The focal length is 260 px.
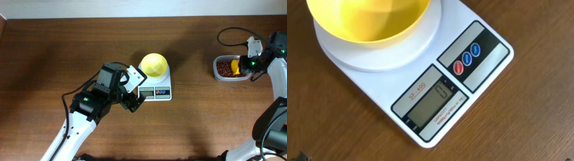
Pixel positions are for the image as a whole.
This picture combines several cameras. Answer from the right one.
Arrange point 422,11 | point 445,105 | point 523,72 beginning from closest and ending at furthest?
point 422,11, point 445,105, point 523,72

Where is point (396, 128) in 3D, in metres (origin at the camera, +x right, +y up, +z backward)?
(-0.038, -0.054, -0.298)

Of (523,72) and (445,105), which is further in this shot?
(523,72)

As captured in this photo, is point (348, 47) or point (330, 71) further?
point (330, 71)

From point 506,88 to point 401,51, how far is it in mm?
128

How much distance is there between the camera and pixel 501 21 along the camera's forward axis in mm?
327

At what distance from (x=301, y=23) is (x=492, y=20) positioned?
24.0cm

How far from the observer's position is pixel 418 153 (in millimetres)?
291

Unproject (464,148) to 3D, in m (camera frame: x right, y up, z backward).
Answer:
(0.037, -0.075, -0.291)

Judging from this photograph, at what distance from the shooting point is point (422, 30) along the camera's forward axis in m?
0.29

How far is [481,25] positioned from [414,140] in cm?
15.0

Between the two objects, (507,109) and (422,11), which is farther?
(507,109)

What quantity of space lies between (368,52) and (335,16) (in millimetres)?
52

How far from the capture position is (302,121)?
0.30 meters

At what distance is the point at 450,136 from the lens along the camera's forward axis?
0.964 feet

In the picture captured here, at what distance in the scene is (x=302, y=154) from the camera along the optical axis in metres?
0.29

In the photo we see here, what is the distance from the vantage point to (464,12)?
30.6 cm

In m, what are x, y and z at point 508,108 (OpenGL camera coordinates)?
(0.090, -0.032, -0.300)

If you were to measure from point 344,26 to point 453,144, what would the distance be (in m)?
0.17

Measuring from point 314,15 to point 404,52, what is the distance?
0.09 m

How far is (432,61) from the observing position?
0.29 meters

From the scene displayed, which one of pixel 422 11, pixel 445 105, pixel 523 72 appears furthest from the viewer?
pixel 523 72

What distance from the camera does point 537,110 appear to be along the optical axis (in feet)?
0.98
